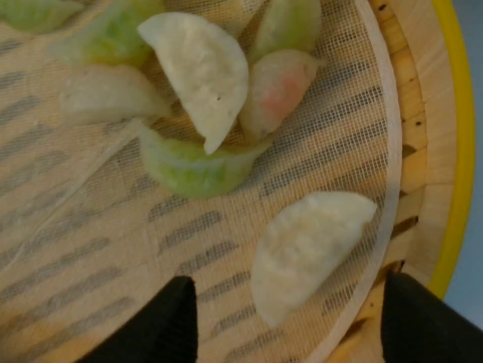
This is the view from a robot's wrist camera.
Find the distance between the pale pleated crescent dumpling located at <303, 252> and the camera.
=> 193 mm
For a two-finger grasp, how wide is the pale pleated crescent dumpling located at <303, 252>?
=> 34 mm
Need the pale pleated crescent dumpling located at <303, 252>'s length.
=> 63 mm
